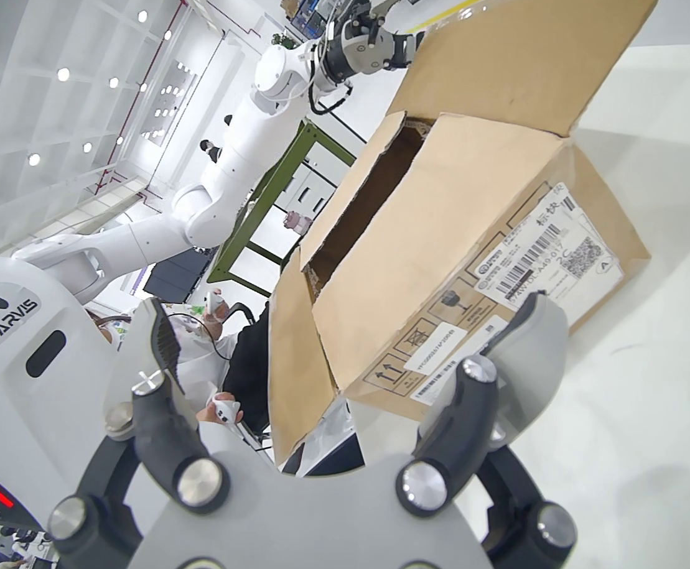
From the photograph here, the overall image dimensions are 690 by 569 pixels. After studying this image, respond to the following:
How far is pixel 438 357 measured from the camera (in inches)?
9.46

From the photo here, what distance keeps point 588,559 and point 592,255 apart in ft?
0.70

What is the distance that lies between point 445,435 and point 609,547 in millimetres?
246

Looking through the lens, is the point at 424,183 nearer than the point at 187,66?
Yes

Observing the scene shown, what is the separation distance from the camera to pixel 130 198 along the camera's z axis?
537.8 centimetres

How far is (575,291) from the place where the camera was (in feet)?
0.77

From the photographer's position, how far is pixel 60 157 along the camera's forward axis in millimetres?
4333

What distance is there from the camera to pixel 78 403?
31.6 centimetres

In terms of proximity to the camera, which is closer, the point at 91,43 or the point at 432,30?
the point at 432,30

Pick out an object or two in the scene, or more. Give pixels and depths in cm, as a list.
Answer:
- white barcode label [549, 247]: 20.5 cm

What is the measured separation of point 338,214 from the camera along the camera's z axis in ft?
1.31

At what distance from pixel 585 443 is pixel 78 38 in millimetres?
6357

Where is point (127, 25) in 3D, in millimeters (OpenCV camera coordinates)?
(-3587, -4291, 4216)

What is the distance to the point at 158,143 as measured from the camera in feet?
18.40

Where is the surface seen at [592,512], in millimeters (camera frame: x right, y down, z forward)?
(179, 164, 207)

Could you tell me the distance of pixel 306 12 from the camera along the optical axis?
4160 millimetres

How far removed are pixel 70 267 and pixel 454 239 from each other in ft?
1.95

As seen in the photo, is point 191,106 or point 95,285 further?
point 191,106
